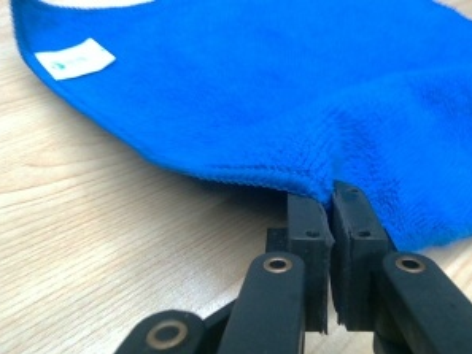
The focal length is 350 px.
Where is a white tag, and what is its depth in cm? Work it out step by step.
Pixel: (77, 61)
Opposite edges: (45, 68), (106, 51)
Size in the image = √((106 − 45)² + (68 − 51)²) = 63 px
Real size ≈ 3.4 cm
Distance from the camera = focal length × real size ÷ size in the image = 350 × 3.4 ÷ 63 = 18.9 cm
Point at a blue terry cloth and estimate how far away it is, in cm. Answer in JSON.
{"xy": [290, 96], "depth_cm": 20.4}
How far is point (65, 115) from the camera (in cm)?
17.4
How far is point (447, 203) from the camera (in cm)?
16.8
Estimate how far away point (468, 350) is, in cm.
4.9
